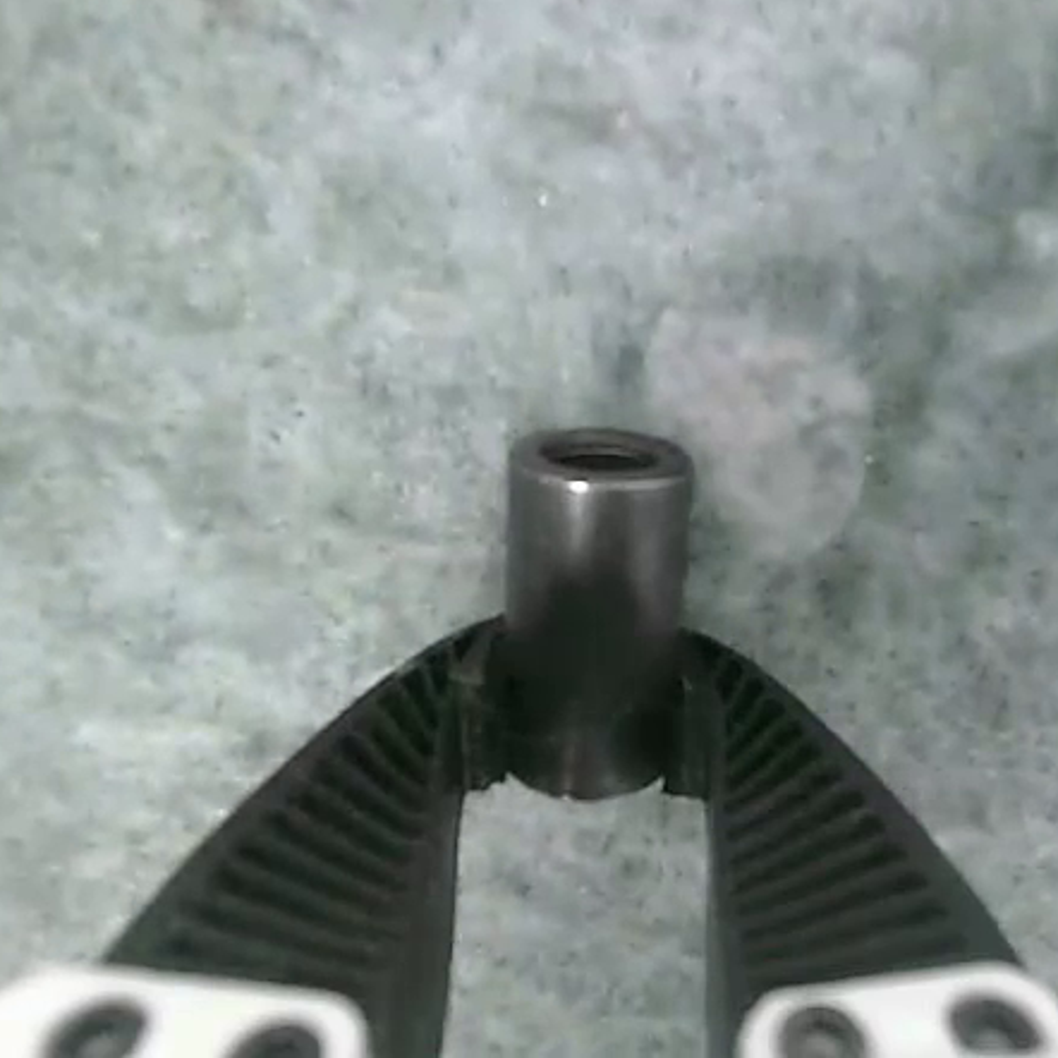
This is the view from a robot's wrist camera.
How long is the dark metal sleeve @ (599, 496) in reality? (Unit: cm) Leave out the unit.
4.1

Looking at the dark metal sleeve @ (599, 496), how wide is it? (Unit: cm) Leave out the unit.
1.8

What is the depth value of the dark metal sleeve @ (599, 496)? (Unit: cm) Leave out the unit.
10.7

